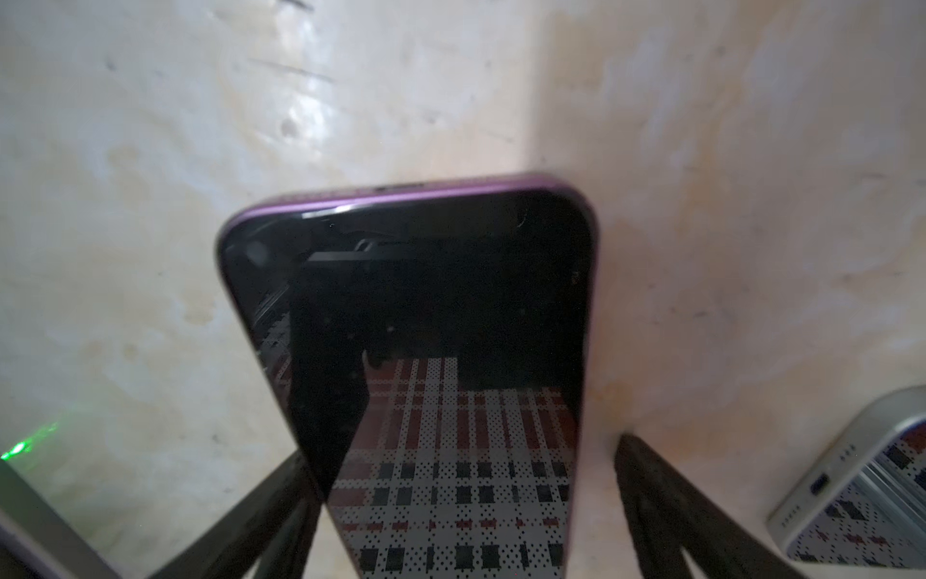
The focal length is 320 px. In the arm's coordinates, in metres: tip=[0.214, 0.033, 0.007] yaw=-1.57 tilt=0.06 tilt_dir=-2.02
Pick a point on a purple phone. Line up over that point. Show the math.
Purple phone: at (426, 300)
Spot straight below the gripper: (467, 448)
Error right in the image ~ -0.009 m
Error up in the image ~ 0.057 m
Image right, in the arm's axes = (cos(yaw), sin(yaw)) = (cos(-1.57), sin(-1.57)) = (0.001, -1.000)
Image up, in the arm's axes = (-sin(yaw), cos(yaw)) = (1.000, 0.001)
Move = error right * image right + error up * image up = -0.009 * (0.001, -1.000) + 0.057 * (1.000, 0.001) = (0.057, 0.009) m
New position = tip + move = (0.214, 0.033) + (0.057, 0.009) = (0.271, 0.042) m
Distance to move = sqrt(0.057**2 + 0.009**2) = 0.058 m
Lined up already (within 0.02 m)? 0.058 >= 0.02, so no
